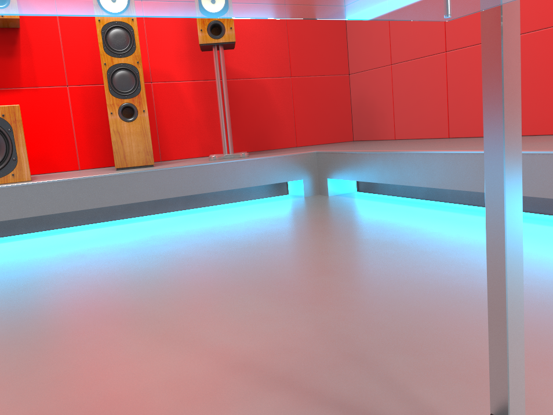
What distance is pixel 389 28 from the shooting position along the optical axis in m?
3.42

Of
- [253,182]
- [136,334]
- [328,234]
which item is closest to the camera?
[136,334]

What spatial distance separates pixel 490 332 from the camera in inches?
21.0

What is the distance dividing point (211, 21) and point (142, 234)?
1.33m

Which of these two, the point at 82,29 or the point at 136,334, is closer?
the point at 136,334

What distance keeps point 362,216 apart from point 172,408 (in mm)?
1515

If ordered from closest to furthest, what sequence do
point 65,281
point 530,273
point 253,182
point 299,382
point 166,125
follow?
point 299,382 < point 530,273 < point 65,281 < point 253,182 < point 166,125

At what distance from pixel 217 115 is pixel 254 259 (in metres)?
2.04

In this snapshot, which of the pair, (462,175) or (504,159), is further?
(462,175)

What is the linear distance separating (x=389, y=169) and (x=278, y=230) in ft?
2.18

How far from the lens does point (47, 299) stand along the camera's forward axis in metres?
1.37

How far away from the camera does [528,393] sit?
0.72 metres

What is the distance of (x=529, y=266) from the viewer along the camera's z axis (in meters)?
1.29

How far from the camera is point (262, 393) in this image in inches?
30.8

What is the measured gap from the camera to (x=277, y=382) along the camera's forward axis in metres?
0.81

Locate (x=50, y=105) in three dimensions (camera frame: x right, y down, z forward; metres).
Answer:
(-1.32, -0.60, 3.02)

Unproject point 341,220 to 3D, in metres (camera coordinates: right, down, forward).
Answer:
(0.27, 0.05, 2.13)

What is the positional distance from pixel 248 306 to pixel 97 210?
1689 mm

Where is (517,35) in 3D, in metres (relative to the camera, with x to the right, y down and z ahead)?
(0.22, -0.16, 0.48)

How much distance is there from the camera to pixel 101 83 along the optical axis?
3128 millimetres

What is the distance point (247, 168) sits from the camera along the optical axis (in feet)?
9.01

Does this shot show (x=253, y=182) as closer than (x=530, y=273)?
No

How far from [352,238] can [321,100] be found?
87.8 inches
